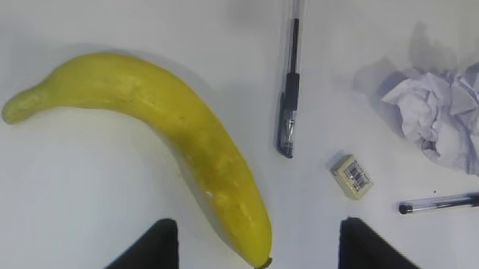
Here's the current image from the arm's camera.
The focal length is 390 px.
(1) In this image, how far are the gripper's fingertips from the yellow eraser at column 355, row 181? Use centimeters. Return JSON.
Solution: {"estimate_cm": 21.3}
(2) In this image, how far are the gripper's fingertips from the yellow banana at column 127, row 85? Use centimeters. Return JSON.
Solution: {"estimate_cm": 15.1}
